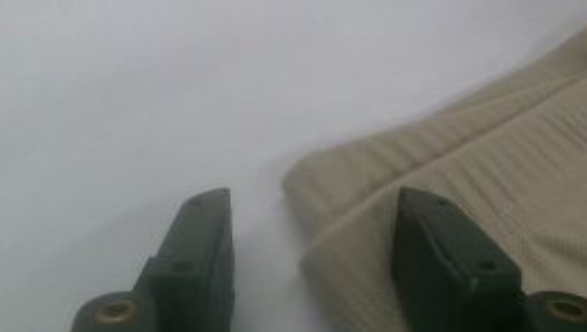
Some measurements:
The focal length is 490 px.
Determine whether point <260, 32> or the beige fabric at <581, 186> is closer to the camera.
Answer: Of point <260, 32> and the beige fabric at <581, 186>, the camera is closer to the beige fabric at <581, 186>.
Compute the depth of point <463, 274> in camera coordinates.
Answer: Point <463, 274> appears at a camera distance of 72 mm.
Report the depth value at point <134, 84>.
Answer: Point <134, 84> appears at a camera distance of 135 mm.
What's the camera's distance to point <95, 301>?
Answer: From where the picture was taken, point <95, 301> is about 67 mm away.
